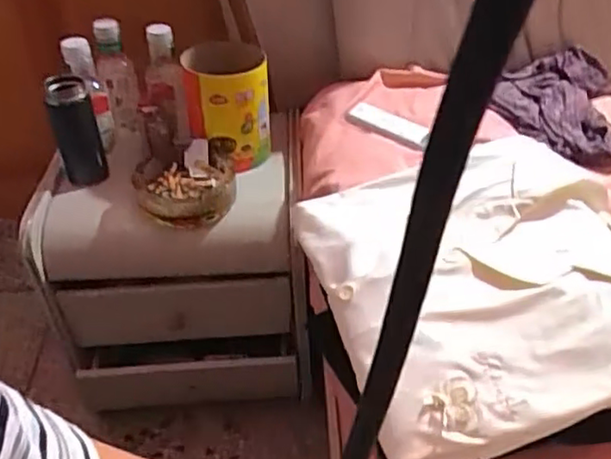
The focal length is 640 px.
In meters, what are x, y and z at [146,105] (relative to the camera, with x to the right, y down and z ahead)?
(-0.285, -0.225, 1.185)

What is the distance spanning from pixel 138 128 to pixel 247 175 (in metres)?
0.236

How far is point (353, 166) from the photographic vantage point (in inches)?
39.34

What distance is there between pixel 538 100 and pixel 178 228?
0.665m

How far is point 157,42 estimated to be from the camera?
45.25 inches

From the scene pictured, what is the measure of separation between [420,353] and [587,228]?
0.246m

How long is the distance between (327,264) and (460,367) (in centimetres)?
16.5

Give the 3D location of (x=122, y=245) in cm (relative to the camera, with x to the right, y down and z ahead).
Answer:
(-29.5, 2.6, 106.5)

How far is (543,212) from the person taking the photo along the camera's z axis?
0.639 metres

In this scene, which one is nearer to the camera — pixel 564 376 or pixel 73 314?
pixel 564 376

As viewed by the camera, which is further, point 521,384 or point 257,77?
point 257,77

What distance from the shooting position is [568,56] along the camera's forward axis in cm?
119.0

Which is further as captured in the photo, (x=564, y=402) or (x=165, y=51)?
(x=165, y=51)

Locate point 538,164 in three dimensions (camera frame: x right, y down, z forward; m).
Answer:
(0.256, -0.072, 0.680)

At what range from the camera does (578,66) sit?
3.915 feet

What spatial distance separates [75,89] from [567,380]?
882 millimetres

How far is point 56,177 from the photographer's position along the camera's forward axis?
1127 millimetres

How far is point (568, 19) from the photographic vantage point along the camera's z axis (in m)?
1.158

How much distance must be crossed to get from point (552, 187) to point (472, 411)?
28.1cm

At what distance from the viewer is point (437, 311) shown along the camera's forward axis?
0.547 m

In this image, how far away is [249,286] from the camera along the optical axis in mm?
1081
